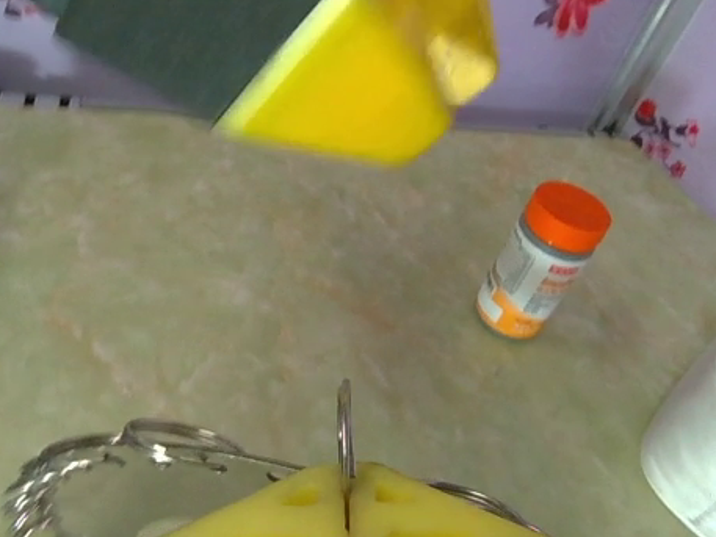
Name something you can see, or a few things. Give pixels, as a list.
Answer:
- keyring (155, 448)

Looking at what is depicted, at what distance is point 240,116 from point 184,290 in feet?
1.06

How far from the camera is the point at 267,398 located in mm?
363

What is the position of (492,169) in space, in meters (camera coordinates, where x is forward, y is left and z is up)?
(0.618, -0.135, 0.099)

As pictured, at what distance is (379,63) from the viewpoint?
9.6 cm

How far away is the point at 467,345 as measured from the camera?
43.5 cm

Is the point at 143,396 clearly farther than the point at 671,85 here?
No

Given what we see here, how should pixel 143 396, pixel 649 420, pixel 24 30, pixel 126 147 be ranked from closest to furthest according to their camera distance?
pixel 143 396, pixel 649 420, pixel 126 147, pixel 24 30

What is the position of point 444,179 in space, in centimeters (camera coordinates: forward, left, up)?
(58.4, -8.1, 8.5)

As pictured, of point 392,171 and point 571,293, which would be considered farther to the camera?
point 392,171

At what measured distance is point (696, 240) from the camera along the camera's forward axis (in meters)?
0.61

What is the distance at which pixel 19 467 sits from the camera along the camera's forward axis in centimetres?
29.7

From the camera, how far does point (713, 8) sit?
68.2 cm

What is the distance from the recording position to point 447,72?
0.17 meters

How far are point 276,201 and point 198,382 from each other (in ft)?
0.62

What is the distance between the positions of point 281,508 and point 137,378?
0.30 meters

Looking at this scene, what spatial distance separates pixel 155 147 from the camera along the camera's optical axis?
51.0cm

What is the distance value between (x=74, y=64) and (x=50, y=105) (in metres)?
0.07
